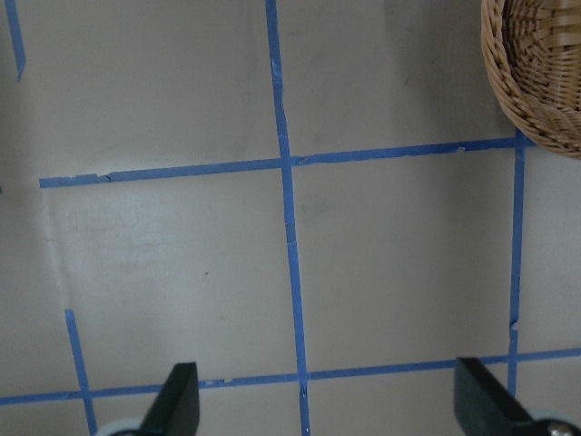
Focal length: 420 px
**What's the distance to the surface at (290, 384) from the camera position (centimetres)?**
47.9 centimetres

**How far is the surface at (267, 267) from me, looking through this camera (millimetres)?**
449 millimetres

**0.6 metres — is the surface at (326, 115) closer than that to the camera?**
yes

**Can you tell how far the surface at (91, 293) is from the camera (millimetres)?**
452 millimetres

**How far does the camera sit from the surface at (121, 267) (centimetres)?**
44.6 centimetres

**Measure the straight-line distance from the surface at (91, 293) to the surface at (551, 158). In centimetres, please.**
50.1 centimetres

